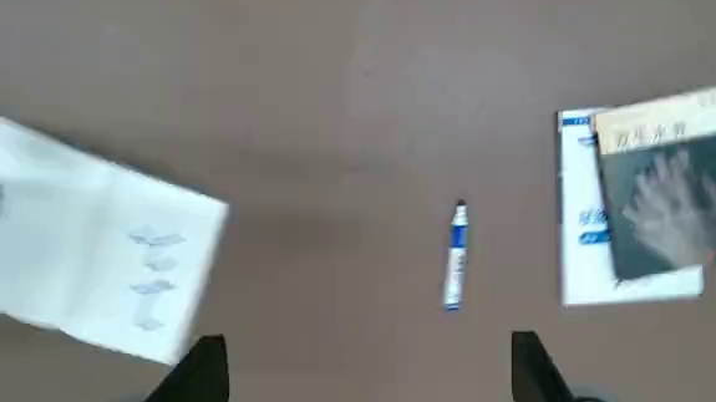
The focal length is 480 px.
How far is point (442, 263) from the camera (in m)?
0.592
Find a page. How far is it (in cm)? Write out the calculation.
Location: (156, 238)
Edges: (119, 350), (171, 185)
Size in the image = sqrt((171 - 119)**2 + (350 - 185)**2) = 173 px
Real size ~ 21.6 cm
Depth = focal length * real size / size in the image = 480 * 21.6 / 173 = 59.9 cm
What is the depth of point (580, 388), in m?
0.615
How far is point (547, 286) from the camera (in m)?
0.600
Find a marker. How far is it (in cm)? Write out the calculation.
Location: (457, 244)
Edges: (450, 310), (463, 200)
Size in the image = sqrt((463 - 450)**2 + (310 - 200)**2) = 111 px
Real size ~ 13.9 cm
Depth = focal length * real size / size in the image = 480 * 13.9 / 111 = 60.1 cm
